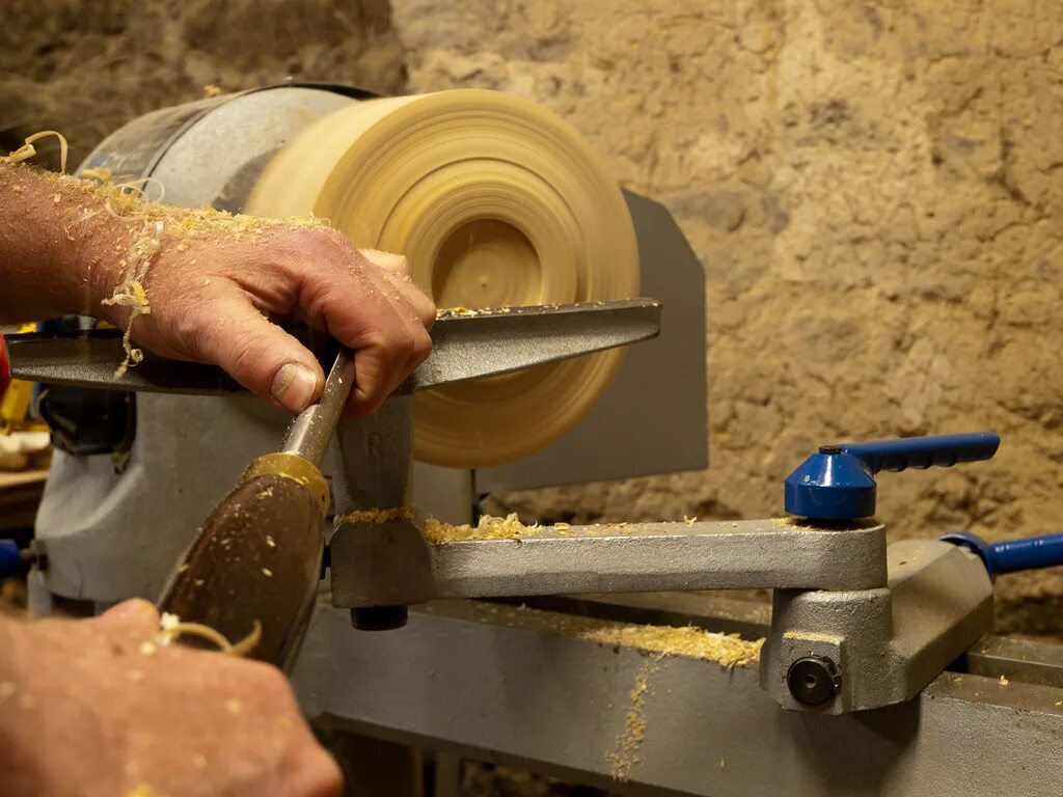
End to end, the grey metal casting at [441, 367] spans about 29 centimeters.
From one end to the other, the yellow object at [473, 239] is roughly 19 centimeters.
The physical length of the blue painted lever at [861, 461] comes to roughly 10 centimeters.
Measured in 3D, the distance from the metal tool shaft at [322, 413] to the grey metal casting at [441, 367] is 10 centimeters.
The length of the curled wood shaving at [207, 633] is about 3 centimeters.
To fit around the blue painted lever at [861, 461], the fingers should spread 3 centimeters.
